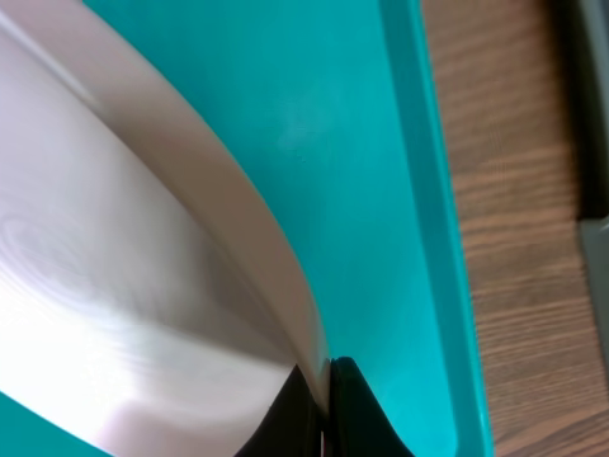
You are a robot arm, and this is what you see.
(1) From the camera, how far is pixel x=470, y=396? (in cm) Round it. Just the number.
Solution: 23
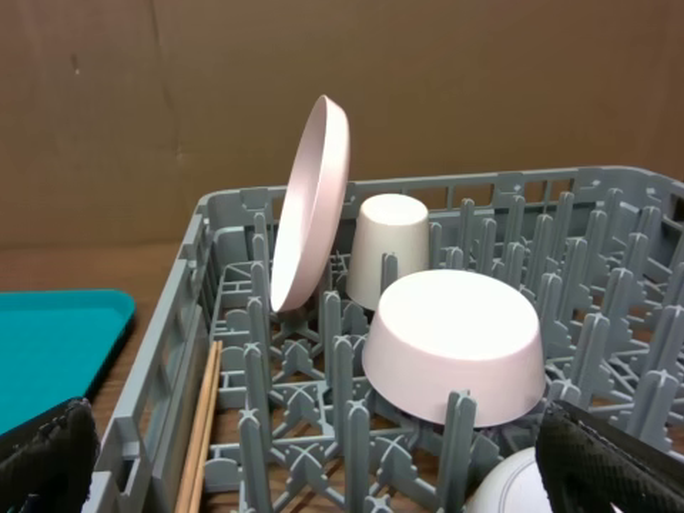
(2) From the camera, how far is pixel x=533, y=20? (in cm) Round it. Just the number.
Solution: 55
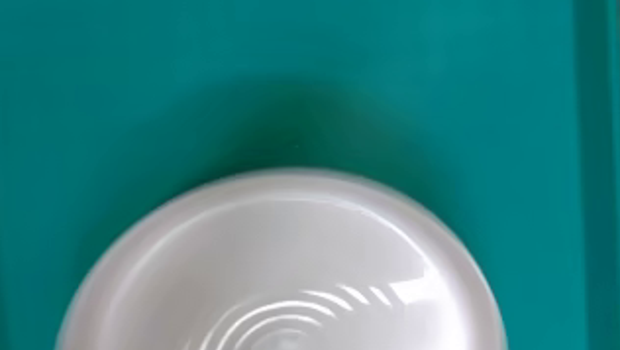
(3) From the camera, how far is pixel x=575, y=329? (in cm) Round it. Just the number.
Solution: 30
